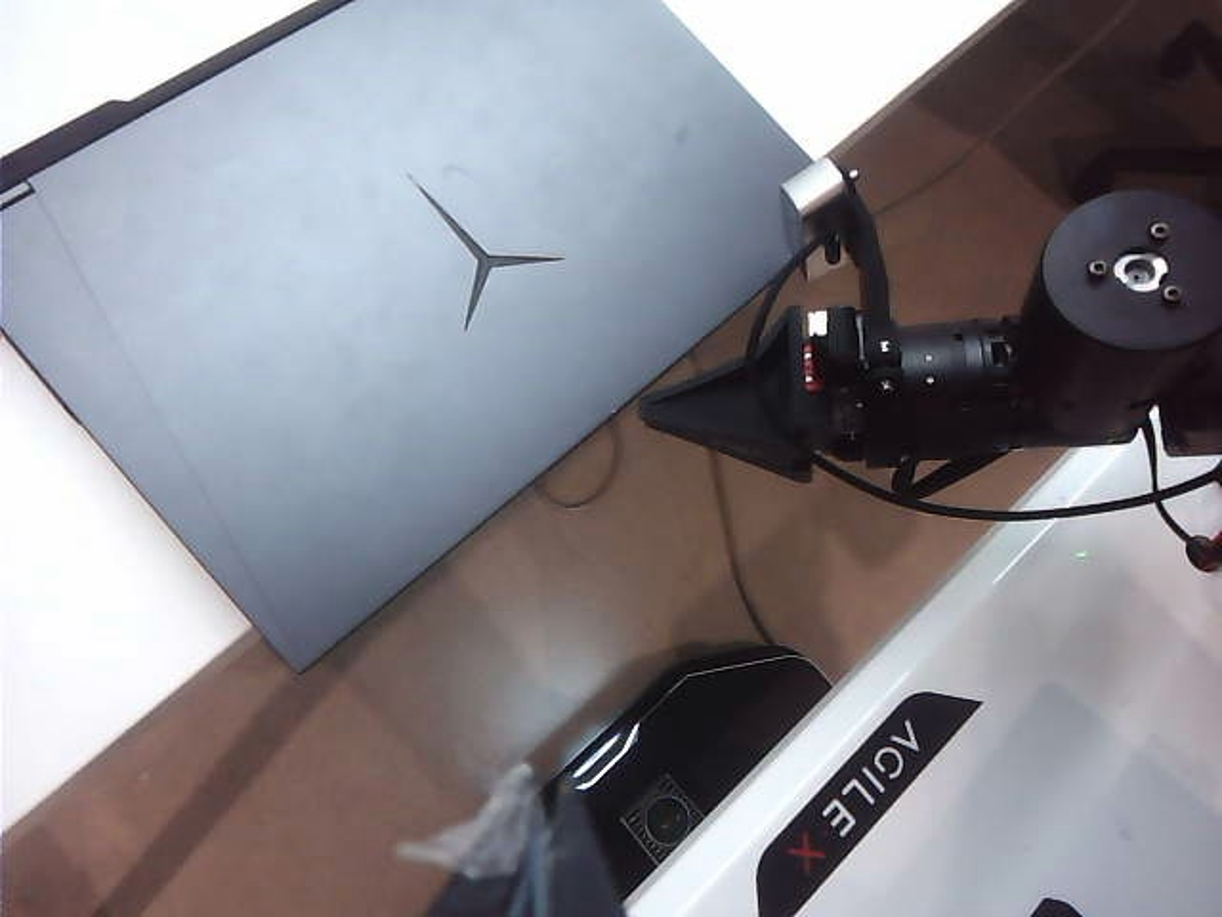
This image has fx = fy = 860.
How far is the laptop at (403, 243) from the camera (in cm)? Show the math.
Physical span: about 24.9 cm
Endpoints: (249, 57), (571, 445)
Apparent span = sqrt((571 - 249)^2 + (445 - 57)^2) = 504 px
Distance from the camera = focal length * physical span / apparent span = 860 * 24.9 / 504 = 42.5 cm
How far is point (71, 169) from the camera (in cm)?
39.3
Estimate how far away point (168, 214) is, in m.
0.395
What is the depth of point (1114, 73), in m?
1.650
